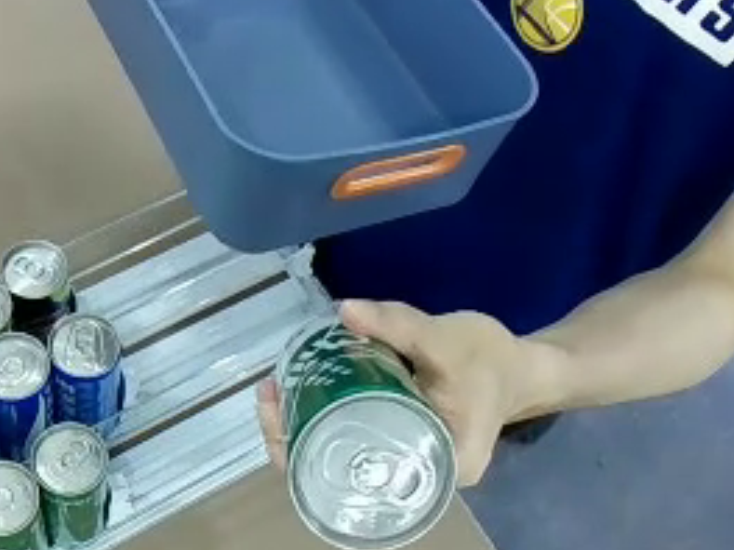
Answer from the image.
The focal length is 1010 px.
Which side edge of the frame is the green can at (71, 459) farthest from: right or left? Right
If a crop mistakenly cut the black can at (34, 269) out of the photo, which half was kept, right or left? Right
